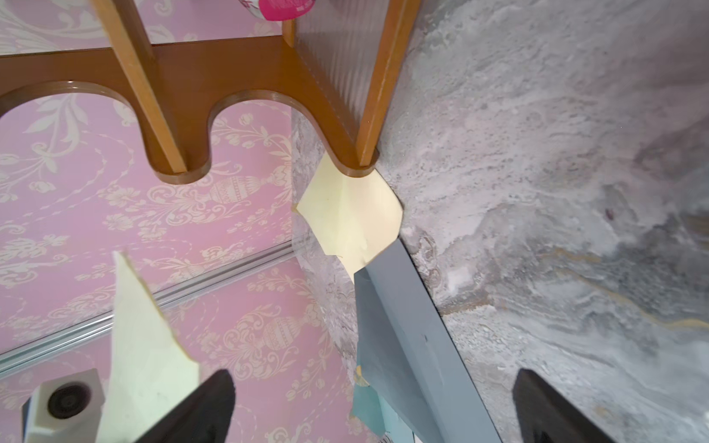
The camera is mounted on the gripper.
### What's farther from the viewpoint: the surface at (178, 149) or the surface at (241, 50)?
Looks like the surface at (241, 50).

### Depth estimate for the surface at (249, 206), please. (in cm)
Roughly 68.1 cm from the viewpoint.

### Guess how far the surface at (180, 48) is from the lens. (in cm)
It's about 28.3 cm away.

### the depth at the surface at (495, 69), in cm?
Its depth is about 14.6 cm.

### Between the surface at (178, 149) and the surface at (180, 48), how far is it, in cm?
roughly 14.1 cm

